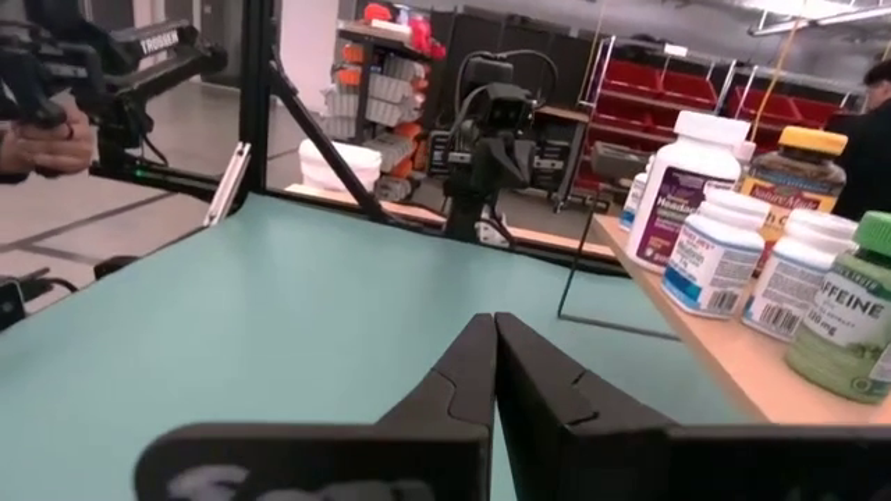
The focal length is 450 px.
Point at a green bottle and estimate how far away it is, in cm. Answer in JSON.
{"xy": [840, 354], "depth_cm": 24.4}
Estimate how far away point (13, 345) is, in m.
0.36
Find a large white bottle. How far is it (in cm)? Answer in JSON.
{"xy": [694, 167], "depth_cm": 35.4}
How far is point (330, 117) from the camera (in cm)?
271.6
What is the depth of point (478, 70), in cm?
58.2
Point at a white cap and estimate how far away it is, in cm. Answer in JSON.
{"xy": [716, 130], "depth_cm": 35.1}
